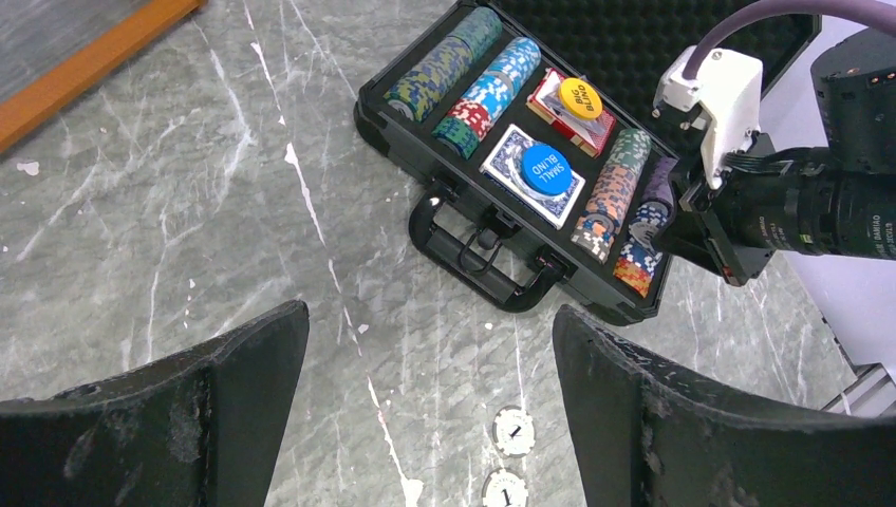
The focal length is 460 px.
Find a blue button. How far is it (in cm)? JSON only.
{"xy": [545, 166], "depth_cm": 40.2}
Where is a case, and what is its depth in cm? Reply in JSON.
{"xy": [611, 41], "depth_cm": 50.9}
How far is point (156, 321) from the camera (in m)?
0.31
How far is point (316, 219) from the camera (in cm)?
38.3
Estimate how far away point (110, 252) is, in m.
0.32
